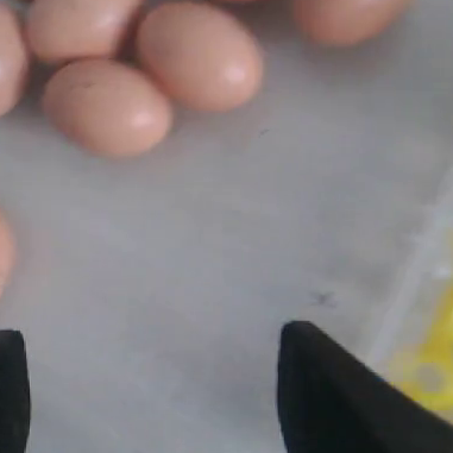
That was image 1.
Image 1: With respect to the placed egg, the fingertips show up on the right side of the frame.
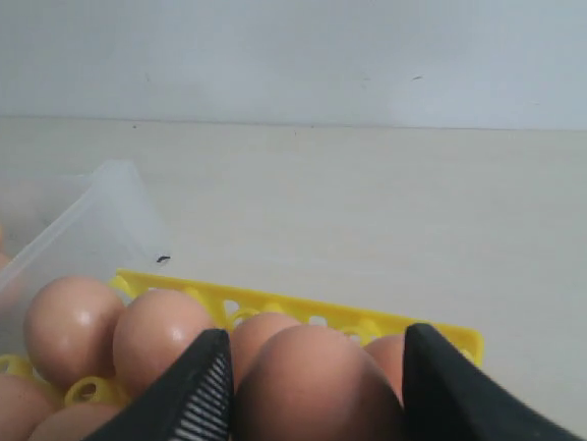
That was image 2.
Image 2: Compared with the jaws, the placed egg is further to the left in the image.
